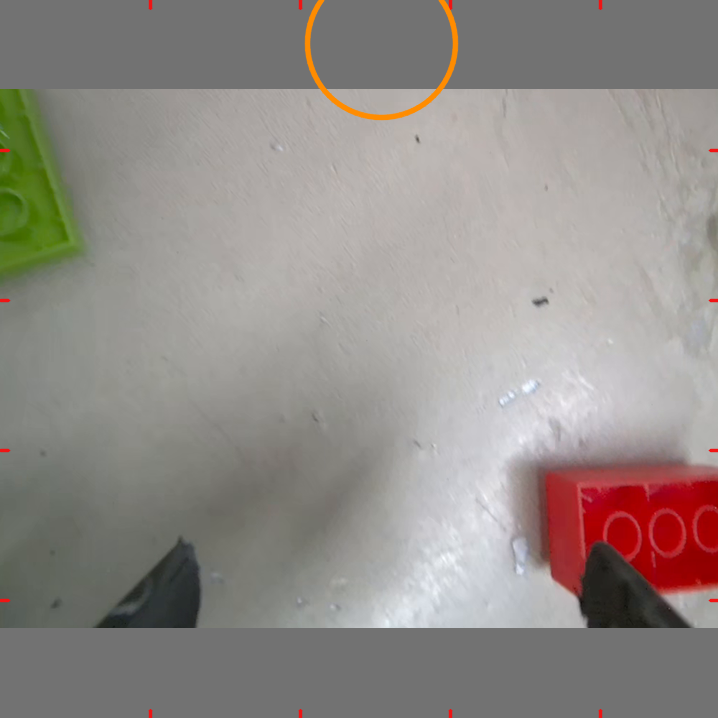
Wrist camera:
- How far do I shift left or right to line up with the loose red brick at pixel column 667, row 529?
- Looks like 0.089 m to the right.
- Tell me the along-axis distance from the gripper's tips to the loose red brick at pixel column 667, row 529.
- Still 0.041 m.
